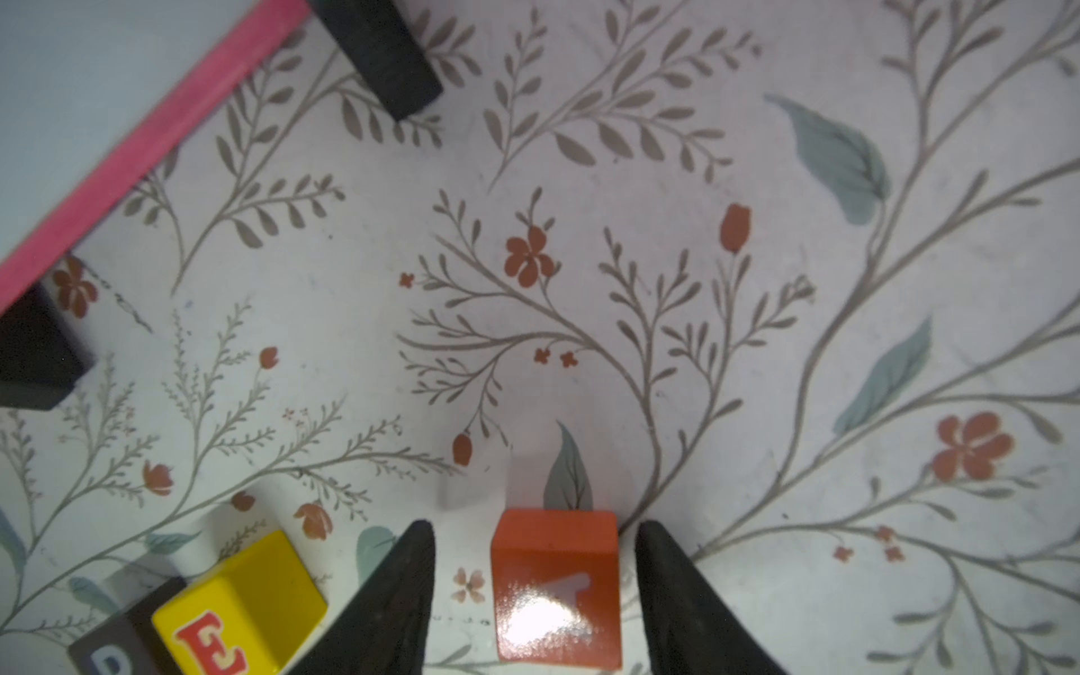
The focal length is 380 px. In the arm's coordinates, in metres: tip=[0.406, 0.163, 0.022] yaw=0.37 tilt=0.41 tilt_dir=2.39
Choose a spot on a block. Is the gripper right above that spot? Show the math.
Block: at (554, 584)
Going straight down, the gripper lands at: (537, 549)
Error right in the picture ~ 0.005 m
Error up in the picture ~ -0.001 m
Picture right, in the arm's axes = (cos(yaw), sin(yaw)) = (cos(0.37), sin(0.37)) = (0.932, 0.362)
Picture up, in the arm's axes = (-sin(yaw), cos(yaw)) = (-0.362, 0.932)
Move = error right * picture right + error up * picture up = 0.005 * (0.932, 0.362) + (-0.001) * (-0.362, 0.932) = (0.005, 0.001) m
Goal = tip + move = (0.406, 0.163) + (0.005, 0.001) = (0.411, 0.164) m
Distance to move = sqrt(0.005**2 + 0.001**2) = 0.005 m
Lined up (within 0.02 m)? 0.005 < 0.02, so yes
